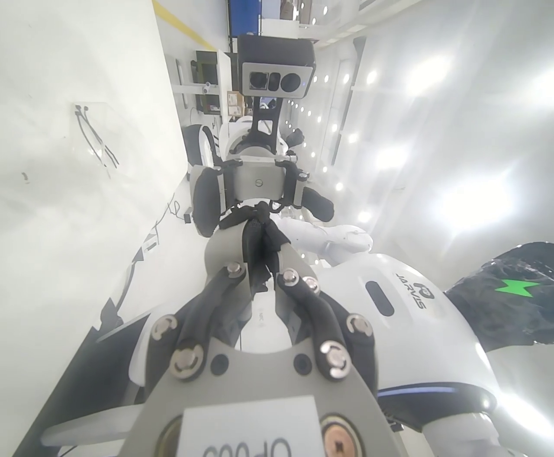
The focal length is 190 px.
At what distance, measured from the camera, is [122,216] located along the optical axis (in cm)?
36.0

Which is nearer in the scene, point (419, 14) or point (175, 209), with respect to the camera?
point (175, 209)

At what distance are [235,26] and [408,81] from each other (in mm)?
4109

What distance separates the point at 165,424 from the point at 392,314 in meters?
0.382

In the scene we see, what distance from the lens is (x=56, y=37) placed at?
244 mm

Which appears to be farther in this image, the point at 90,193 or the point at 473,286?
the point at 473,286

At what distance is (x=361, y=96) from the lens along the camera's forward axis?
16.123 ft

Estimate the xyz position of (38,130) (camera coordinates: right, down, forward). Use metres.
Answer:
(-0.263, -0.111, 0.223)

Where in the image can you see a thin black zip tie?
(262, 211)

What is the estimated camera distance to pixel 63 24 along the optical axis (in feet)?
0.832

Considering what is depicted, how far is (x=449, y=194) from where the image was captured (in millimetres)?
3172

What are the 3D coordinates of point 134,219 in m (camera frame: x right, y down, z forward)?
(-0.270, -0.015, 0.397)

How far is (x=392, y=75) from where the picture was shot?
4.087 metres

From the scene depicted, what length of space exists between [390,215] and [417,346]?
15.294 ft

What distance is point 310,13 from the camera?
5.061m

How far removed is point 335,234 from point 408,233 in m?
4.207

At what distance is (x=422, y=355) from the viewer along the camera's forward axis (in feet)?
0.951

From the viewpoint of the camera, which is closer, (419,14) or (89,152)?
(89,152)
